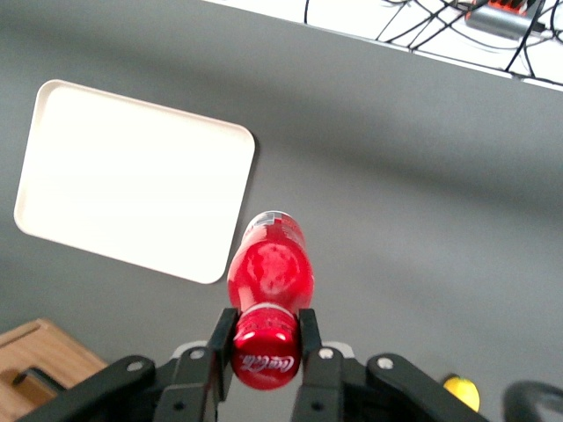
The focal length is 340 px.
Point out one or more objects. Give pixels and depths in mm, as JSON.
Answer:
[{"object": "bottle", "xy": [269, 273], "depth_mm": 169}]

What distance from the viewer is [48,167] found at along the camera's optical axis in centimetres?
56.8

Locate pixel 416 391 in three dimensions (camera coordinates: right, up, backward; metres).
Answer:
(0.034, -0.047, -0.088)

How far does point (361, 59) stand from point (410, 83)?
0.087 meters

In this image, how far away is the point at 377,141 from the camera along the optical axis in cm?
54.7

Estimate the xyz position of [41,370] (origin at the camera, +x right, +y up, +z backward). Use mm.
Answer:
(-355, -232, -490)

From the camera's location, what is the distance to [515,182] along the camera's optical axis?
53.9 centimetres

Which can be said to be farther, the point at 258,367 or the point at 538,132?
the point at 538,132

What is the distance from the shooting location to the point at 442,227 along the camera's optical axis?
0.549 metres

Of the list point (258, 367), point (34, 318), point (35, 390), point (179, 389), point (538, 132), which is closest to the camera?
point (179, 389)

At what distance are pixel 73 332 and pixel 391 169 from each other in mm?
611

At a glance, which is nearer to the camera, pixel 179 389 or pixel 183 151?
pixel 179 389

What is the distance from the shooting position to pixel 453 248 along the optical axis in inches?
21.66

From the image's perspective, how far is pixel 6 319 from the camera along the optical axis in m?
0.588

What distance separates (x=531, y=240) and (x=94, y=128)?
742 millimetres

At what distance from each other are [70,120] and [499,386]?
845 mm

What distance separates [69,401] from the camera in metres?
0.087

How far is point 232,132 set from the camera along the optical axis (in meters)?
0.554
